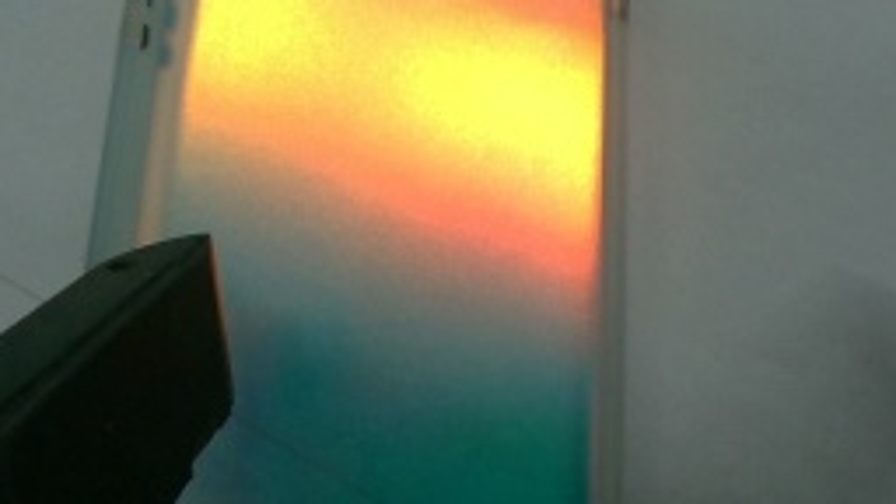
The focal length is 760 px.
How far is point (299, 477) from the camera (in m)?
0.107
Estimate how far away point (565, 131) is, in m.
0.115
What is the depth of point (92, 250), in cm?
11.5
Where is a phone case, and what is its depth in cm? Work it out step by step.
Location: (365, 113)
Edges: (96, 219), (618, 225)
Apparent size = sqrt((618 - 96)**2 + (225 - 219)**2) = 522 px
Real size ~ 7.9 cm
Distance from the camera = focal length * real size / apparent size = 760 * 7.9 / 522 = 11.5 cm
